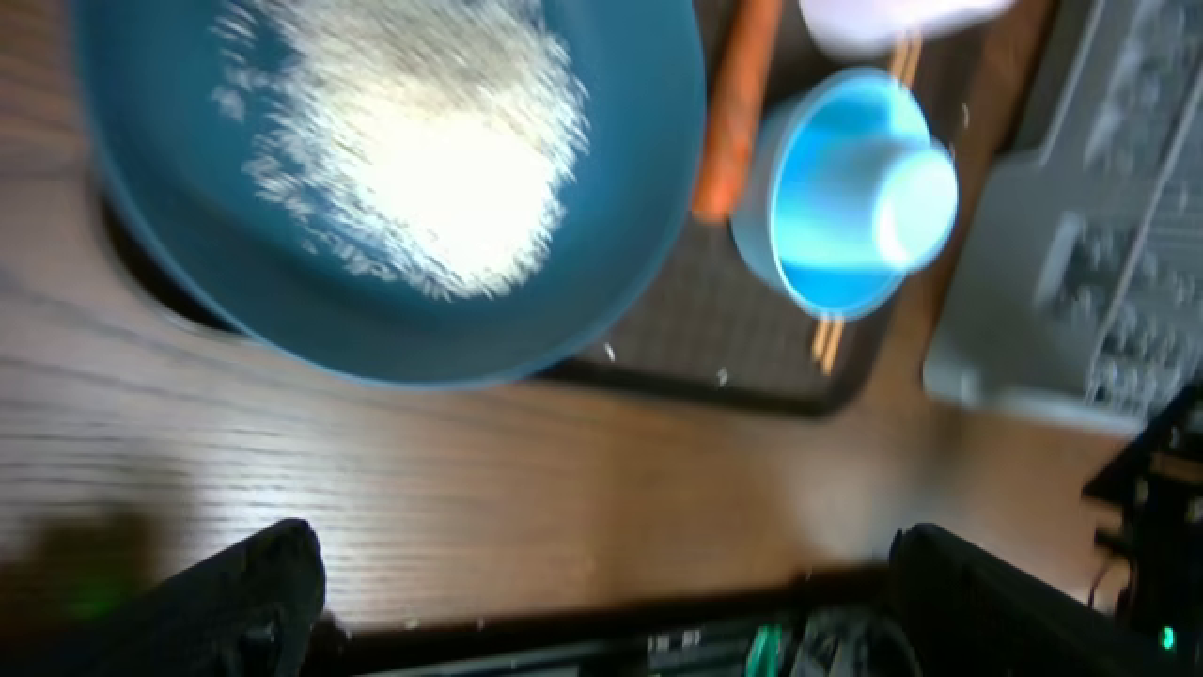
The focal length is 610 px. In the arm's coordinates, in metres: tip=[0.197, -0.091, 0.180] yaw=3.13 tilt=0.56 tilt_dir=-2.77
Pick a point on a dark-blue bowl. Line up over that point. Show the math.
Dark-blue bowl: pixel (382, 335)
Going straight down, the gripper lands at: (381, 326)
Offset right in the picture ~ 0.000 m
Offset up in the picture ~ -0.003 m
Picture right, in the arm's axes = (cos(yaw), sin(yaw)) = (cos(3.13), sin(3.13)) = (-1.000, 0.012)
Picture up, in the arm's axes = (-sin(yaw), cos(yaw)) = (-0.012, -1.000)
Move = offset right * picture right + offset up * picture up = 0.000 * (-1.000, 0.012) + (-0.003) * (-0.012, -1.000) = (0.000, 0.003) m
Target = tip + move = (0.197, -0.091) + (0.000, 0.003) = (0.197, -0.088) m
Length of the move = sqrt(0.000**2 + 0.003**2) = 0.003 m
Already lined up (within 0.02 m)? 0.003 < 0.02, so yes
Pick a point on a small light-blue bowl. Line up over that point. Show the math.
Small light-blue bowl: pixel (858, 104)
Going straight down, the gripper lands at: (381, 326)
Offset right in the picture ~ 0.232 m
Offset up in the picture ~ 0.096 m
Picture right, in the arm's axes = (cos(yaw), sin(yaw)) = (cos(3.13), sin(3.13)) = (-1.000, 0.012)
Picture up, in the arm's axes = (-sin(yaw), cos(yaw)) = (-0.012, -1.000)
Move = offset right * picture right + offset up * picture up = 0.232 * (-1.000, 0.012) + 0.096 * (-0.012, -1.000) = (-0.233, -0.093) m
Target = tip + move = (0.197, -0.091) + (-0.233, -0.093) = (-0.036, -0.184) m
Length of the move = sqrt((-0.233)**2 + (-0.093)**2) = 0.251 m
Already lined up (within 0.02 m)? 0.251 >= 0.02, so no
